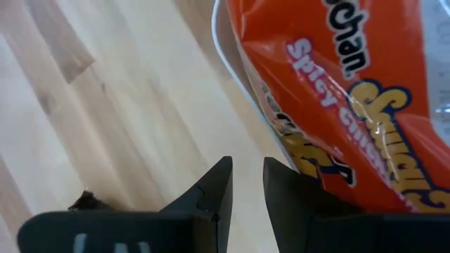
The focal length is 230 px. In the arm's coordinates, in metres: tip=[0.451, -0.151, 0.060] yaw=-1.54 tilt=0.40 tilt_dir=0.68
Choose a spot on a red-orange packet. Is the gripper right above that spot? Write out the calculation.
Red-orange packet: pixel (351, 91)
Going straight down, the gripper lands at: (262, 149)
Error right in the image ≈ 0.034 m
Error up in the image ≈ 0.030 m
Image right, in the arm's axes = (cos(yaw), sin(yaw)) = (cos(-1.54), sin(-1.54)) = (0.031, -1.000)
Image up, in the arm's axes = (-sin(yaw), cos(yaw)) = (1.000, 0.031)
Move = error right * image right + error up * image up = 0.034 * (0.031, -1.000) + 0.030 * (1.000, 0.031) = (0.031, -0.033) m
Target = tip + move = (0.451, -0.151) + (0.031, -0.033) = (0.482, -0.184) m
Distance to move = sqrt(0.031^2 + (-0.033)^2) = 0.045 m
Lined up (within 0.02 m)? 0.045 >= 0.02, so no
